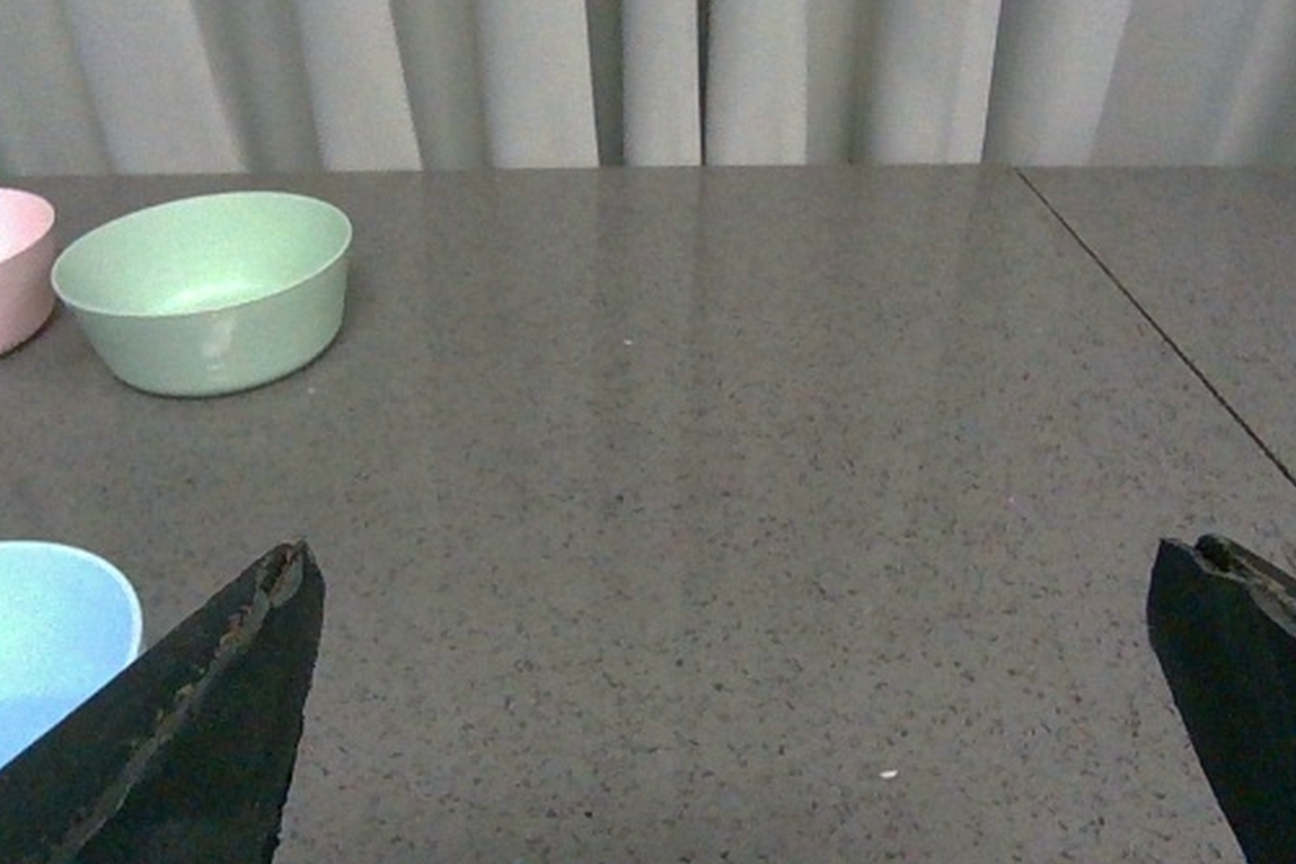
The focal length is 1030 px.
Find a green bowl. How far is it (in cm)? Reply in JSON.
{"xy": [200, 288], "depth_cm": 47.5}
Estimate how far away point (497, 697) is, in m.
0.279
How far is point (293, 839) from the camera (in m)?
0.243
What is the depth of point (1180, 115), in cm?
64.7
